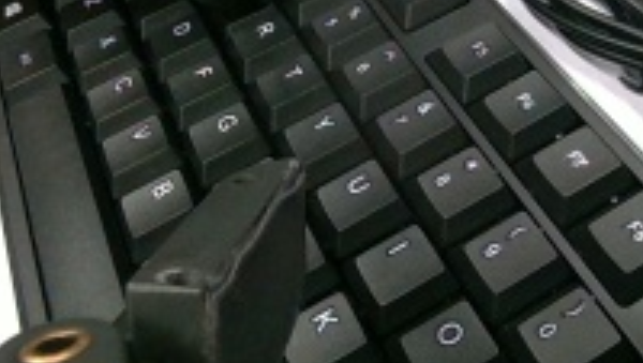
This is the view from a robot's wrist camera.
1. Give the depth of the spot at pixel (474, 351) relative to the camera. Give it in centimeters.
It's 12.0 centimeters away.
2. What's the depth of the spot at pixel (557, 297) in this frame? Give it in centimeters.
It's about 12.2 centimeters away.
3. Say the depth of the spot at pixel (345, 88). Give it in centimeters.
16.6 centimeters or so.
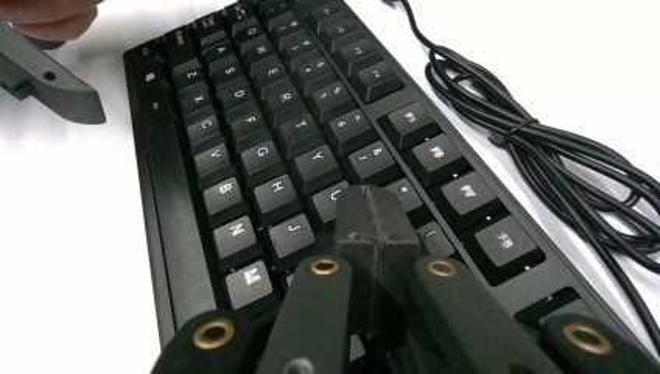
4. Give the depth of the spot at pixel (192, 123) relative to the camera. Give it in centimeters.
It's 15.5 centimeters away.
5. What's the depth of the spot at pixel (282, 195) in this frame? Give it in centimeters.
It's about 12.7 centimeters away.
6. Say the depth of the spot at pixel (125, 147). Give it in centimeters.
17.8 centimeters or so.
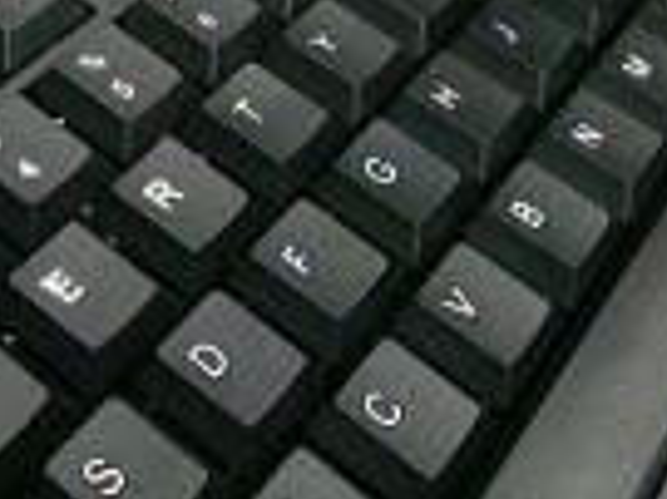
7. Give the depth of the spot at pixel (2, 382) relative to the camera. Give it in centimeters.
It's 11.7 centimeters away.
8. What's the depth of the spot at pixel (417, 190) in this frame? Give it in centimeters.
It's about 14.8 centimeters away.
9. Say the depth of the spot at pixel (659, 46). Give it in centimeters.
17.7 centimeters or so.
